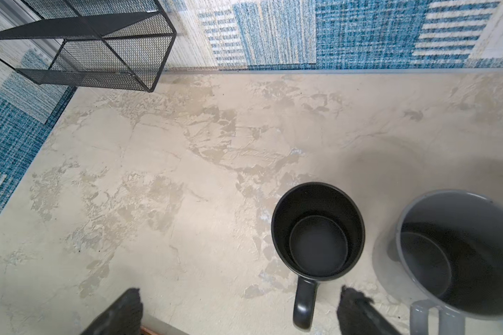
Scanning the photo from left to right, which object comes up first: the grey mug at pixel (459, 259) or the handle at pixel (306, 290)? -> the handle
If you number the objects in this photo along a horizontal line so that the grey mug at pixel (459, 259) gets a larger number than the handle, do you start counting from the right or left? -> left
